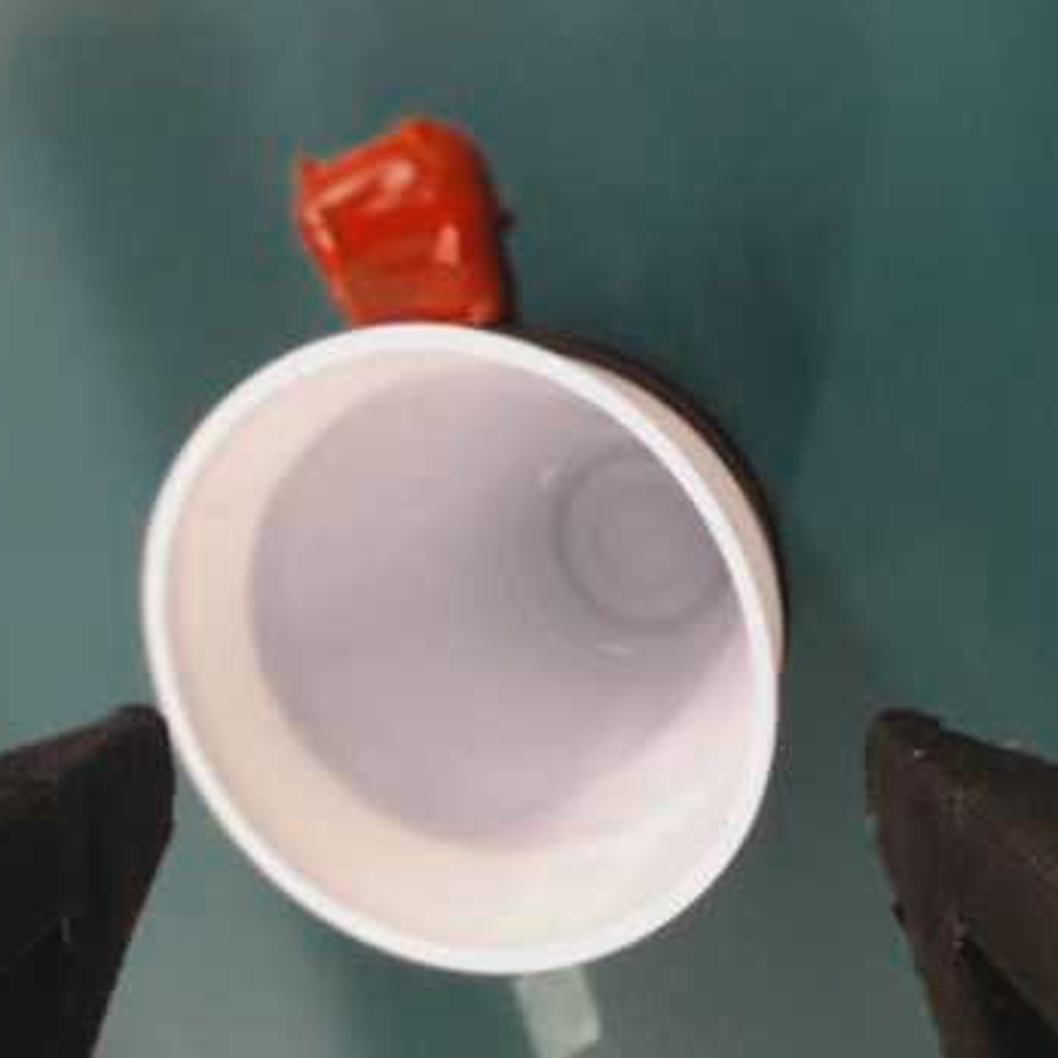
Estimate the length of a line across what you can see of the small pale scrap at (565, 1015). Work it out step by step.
Physical span ≈ 1.3 cm
Endpoints: (523, 1028), (596, 1006)
Span in the image = √((596 - 523)² + (1028 - 1006)²) = 76 px
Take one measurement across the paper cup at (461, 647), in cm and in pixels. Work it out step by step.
Physical span ≈ 7.9 cm
Endpoints: (461, 328), (461, 970)
Span in the image = 970 - 328 = 642 px
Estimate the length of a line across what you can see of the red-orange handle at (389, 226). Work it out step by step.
Physical span ≈ 2.6 cm
Endpoints: (302, 233), (503, 218)
Span in the image = √((503 - 302)² + (233 - 218)²) = 202 px
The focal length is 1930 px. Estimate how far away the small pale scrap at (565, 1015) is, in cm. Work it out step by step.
Depth = focal length × physical span / span in the image = 1930 × 1.3 / 76 = 33.0 cm
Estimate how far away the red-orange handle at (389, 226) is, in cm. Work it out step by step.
Depth = focal length × physical span / span in the image = 1930 × 2.6 / 202 = 24.8 cm
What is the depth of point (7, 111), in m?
0.302
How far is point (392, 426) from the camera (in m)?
0.257
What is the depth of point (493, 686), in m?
0.284
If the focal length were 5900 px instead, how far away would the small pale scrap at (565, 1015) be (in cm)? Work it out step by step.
Depth = focal length × physical span / span in the image = 5900 × 1.3 / 76 = 100.9 cm
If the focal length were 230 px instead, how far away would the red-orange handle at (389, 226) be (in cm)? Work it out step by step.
Depth = focal length × physical span / span in the image = 230 × 2.6 / 202 = 3.0 cm
